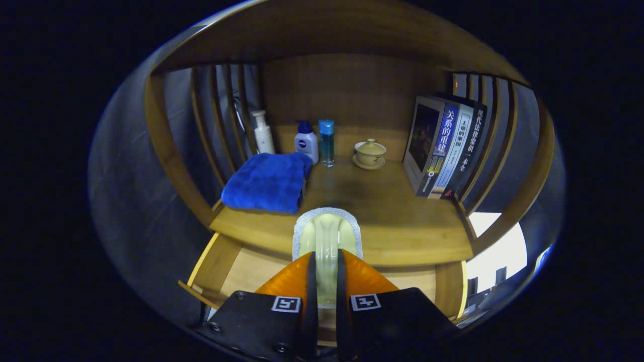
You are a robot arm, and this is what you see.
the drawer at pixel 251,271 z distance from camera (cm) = 28.8
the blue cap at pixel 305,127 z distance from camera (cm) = 41.7
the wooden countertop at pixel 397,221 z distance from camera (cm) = 27.8
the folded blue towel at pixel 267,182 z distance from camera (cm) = 31.7
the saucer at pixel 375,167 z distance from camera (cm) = 43.0
